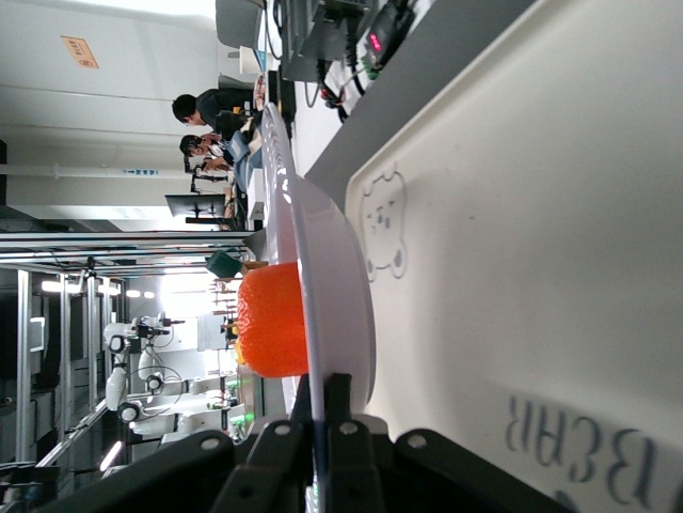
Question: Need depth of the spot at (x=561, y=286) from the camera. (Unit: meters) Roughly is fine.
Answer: 0.19 m

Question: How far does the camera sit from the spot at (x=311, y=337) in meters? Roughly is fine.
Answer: 0.14 m

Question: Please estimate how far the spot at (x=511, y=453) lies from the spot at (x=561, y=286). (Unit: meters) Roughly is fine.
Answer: 0.10 m

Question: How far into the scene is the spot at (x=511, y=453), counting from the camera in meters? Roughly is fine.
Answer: 0.22 m

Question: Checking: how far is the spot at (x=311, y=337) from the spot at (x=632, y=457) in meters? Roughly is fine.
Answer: 0.13 m

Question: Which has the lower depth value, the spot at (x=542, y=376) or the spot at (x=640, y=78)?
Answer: The spot at (x=640, y=78)

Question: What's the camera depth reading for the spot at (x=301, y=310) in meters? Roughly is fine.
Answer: 0.19 m

